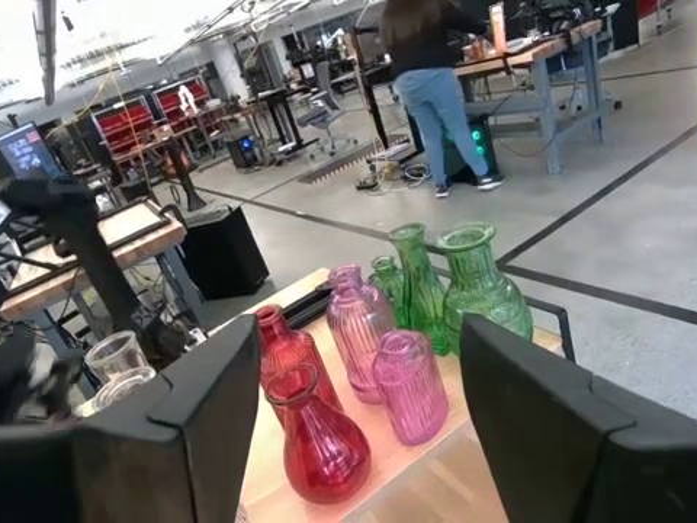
**Question:** What's the depth of the surface at (567, 208) in this frame? Answer in a sentence.
**Answer:** The camera is 2.86 m from the surface at (567, 208).

**Question:** nearer the camera? the surface at (527, 266) or the surface at (124, 254)
Answer in a sentence.
**Answer:** The surface at (124, 254) is closer.

**Question:** Find which of the surface at (561, 236) and the surface at (331, 254) lies farther from the camera. Tell me briefly.
**Answer:** Looks like the surface at (331, 254).

**Question:** What is the distance between the camera and the surface at (231, 227)? Tell me briefly.
**Answer:** About 2.98 m.

**Question:** Work out how far the surface at (231, 227) is from the surface at (527, 266). Tell me briefly.
**Answer:** Around 1.75 m.

**Question:** Camera-to-surface at (372, 71) range? Tell me briefly.
**Answer:** Around 4.14 m.

**Question:** How distant is the surface at (331, 254) from the surface at (124, 254)? Answer in a sentence.
**Answer:** I get 1.65 m.

